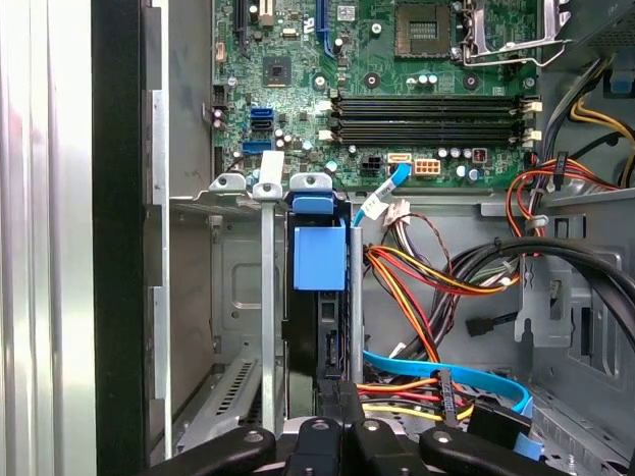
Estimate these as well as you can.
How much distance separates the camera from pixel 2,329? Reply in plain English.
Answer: Somewhere near 12.8 inches.
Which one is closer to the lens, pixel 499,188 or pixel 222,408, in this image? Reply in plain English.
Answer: Pixel 222,408.
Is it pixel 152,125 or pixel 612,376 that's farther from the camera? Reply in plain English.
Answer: Pixel 612,376, by depth.
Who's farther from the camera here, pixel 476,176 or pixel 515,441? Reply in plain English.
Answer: Pixel 476,176 is deeper.
